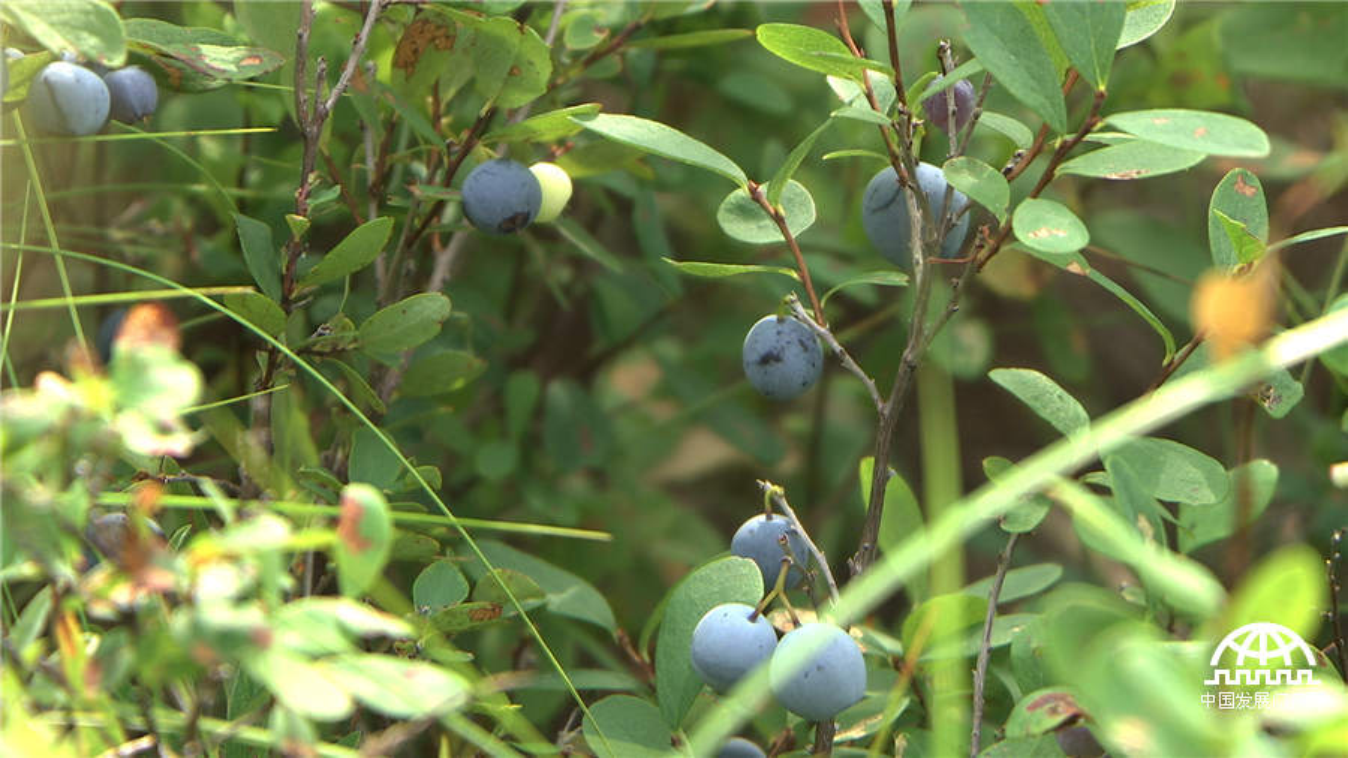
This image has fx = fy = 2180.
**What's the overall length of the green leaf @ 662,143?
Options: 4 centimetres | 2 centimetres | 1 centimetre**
2 centimetres

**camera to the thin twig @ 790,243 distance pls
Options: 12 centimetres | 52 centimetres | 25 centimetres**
25 centimetres

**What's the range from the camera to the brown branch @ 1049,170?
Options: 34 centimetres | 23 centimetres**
23 centimetres

